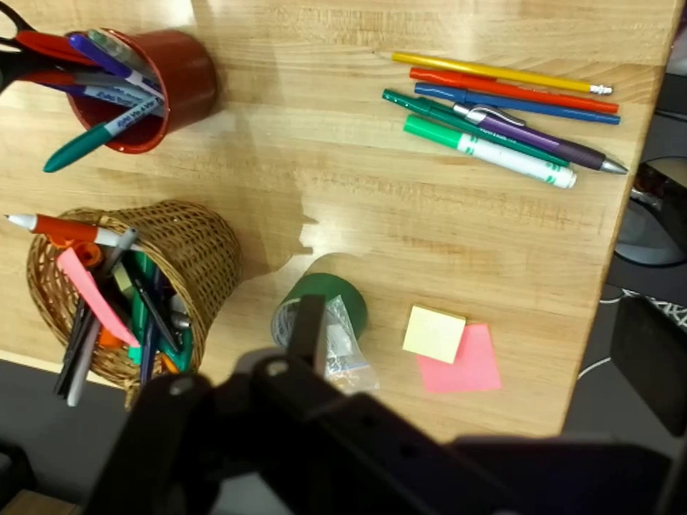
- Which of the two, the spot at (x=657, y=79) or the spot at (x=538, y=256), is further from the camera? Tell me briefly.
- My answer is the spot at (x=538, y=256).
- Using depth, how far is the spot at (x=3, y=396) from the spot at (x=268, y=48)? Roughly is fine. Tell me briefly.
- 277 cm
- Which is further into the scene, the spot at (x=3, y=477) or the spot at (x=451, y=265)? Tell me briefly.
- The spot at (x=3, y=477) lies farther out.
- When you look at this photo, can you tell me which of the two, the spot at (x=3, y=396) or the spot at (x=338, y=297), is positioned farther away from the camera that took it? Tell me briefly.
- The spot at (x=3, y=396) is further.
